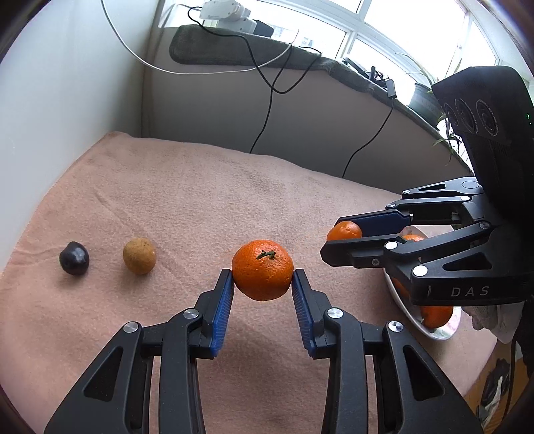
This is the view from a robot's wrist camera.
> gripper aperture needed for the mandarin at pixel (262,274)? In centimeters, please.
~3.5 centimeters
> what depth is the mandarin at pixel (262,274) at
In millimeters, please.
~105 millimeters
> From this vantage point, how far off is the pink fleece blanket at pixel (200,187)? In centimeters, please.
~22.0 centimeters
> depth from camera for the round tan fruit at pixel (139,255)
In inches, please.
~5.0 inches
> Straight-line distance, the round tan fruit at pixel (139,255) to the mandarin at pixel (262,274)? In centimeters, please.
~9.1 centimeters
